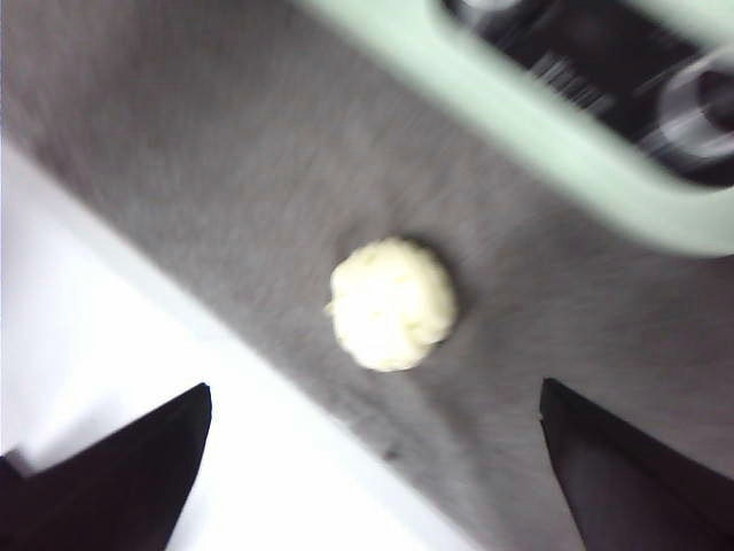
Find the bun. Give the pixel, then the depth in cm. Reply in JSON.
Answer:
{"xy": [390, 303], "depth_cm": 20.9}

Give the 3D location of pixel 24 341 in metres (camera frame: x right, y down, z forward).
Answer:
(-0.183, 0.035, 0.270)

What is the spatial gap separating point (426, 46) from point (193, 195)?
136mm

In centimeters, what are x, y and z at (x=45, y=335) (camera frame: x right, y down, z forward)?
(-17.1, 3.2, 26.8)

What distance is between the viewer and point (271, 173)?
0.829ft

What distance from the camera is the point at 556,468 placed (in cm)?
11.3

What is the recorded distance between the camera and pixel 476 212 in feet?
0.783

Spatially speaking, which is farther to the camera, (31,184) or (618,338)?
(31,184)

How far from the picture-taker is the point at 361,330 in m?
0.213

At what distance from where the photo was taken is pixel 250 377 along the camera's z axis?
0.825ft

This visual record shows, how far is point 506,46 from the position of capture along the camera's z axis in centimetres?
18.4

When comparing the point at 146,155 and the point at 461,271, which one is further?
the point at 146,155

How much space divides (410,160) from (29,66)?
21.0 cm

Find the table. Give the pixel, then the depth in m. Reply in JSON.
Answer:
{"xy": [231, 172], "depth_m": 0.256}

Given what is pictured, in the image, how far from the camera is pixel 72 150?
268 mm

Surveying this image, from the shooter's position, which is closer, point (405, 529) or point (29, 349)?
point (405, 529)

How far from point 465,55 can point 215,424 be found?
20.0 centimetres

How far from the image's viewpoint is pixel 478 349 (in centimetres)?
23.6

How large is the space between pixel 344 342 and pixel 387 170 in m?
0.084
